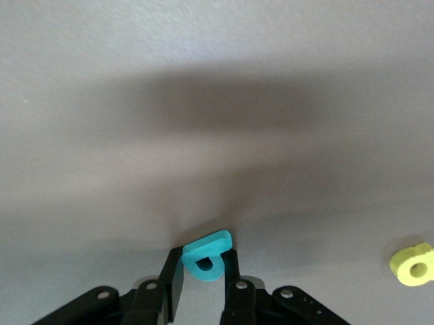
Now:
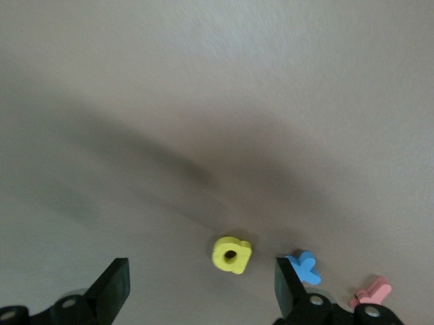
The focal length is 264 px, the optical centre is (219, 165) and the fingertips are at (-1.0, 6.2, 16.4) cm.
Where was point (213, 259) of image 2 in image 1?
[403, 282]
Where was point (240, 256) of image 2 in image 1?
[428, 264]
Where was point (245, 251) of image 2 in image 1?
[430, 256]
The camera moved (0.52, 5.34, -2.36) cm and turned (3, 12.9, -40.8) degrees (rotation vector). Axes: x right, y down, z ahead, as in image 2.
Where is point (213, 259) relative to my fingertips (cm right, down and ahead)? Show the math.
Same point in image 1: (403, 282)
Lens distortion: small
Corrected for the turn = (403, 282) rotated by (-3, -12.9, 40.8) degrees = (220, 357)
Parallax in y = 357 - 259 = 98 px
Pixels from centre = 357 - 165 = 192 px
Depth = (focal length * move down - pixels from centre * move ahead) / parallax = (264 * 5.34 - 192 * (-2.36)) / 98 = (1409.76 - (-453.12)) / 98 = 1862.88 / 98 = 19.0 cm
Right of the camera = (x - centre x) * depth / focal length = (213 - 219) * 19.0 / 264 = -0.4 cm
Down from the camera = (y - centre y) * depth / focal length = (259 - 165) * 19.0 / 264 = 6.8 cm
Offset = (right, down, depth) - fingertips = (-0.4, 6.8, 19.0) - (-1.0, 6.2, 16.4) = (0.6, 0.6, 2.6) cm
If I closed now, would that point be between the fingertips? no
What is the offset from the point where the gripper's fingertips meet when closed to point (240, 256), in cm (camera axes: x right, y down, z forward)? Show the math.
Same point in image 1: (428, 264)
Lens distortion: small
Corrected for the turn = (428, 264) rotated by (-3, -12.9, 40.8) degrees = (248, 354)
Parallax in y = 354 - 256 = 98 px
Pixels from centre = 354 - 165 = 189 px
Depth = (focal length * move down - pixels from centre * move ahead) / parallax = (264 * 5.34 - 189 * (-2.36)) / 98 = (1409.76 - (-446.04)) / 98 = 1855.8 / 98 = 18.9 cm
Right of the camera = (x - centre x) * depth / focal length = (240 - 219) * 18.9 / 264 = 1.5 cm
Down from the camera = (y - centre y) * depth / focal length = (256 - 165) * 18.9 / 264 = 6.5 cm
Offset = (right, down, depth) - fingertips = (1.5, 6.5, 18.9) - (-1.0, 6.2, 16.4) = (2.5, 0.3, 2.5) cm
If I closed now, would that point be between the fingertips? no
